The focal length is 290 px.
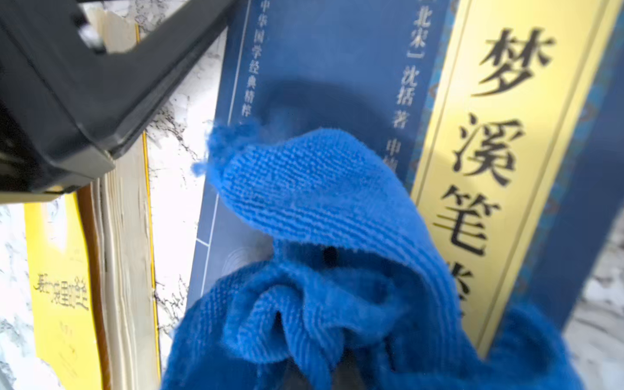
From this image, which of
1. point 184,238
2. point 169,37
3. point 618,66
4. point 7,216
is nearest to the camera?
point 618,66

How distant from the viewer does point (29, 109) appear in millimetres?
66

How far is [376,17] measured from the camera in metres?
0.089

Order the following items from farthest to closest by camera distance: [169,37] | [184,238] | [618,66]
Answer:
[184,238], [169,37], [618,66]

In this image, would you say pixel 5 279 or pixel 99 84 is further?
pixel 5 279

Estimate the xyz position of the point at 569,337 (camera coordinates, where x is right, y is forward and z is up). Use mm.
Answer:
(66, 75, -34)

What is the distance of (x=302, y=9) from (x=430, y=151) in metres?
0.064

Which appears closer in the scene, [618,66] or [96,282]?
[618,66]

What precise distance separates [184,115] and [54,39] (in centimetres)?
6.9

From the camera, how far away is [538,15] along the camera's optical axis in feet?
0.229

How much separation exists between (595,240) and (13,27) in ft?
0.467

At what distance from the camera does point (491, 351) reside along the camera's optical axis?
8.1 cm

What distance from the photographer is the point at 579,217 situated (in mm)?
71

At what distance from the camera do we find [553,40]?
6.9 cm

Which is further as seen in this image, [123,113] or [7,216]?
[7,216]

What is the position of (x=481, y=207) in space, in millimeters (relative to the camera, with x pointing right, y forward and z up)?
(47, 81, -3)

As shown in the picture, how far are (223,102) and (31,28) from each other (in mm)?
64

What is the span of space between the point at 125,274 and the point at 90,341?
0.051 m

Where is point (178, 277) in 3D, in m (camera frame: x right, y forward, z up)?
(-0.069, 0.152, -0.039)

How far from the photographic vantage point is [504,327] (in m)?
0.081

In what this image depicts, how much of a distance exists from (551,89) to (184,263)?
0.156m

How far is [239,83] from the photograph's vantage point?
11.8 cm

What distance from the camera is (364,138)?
0.311ft
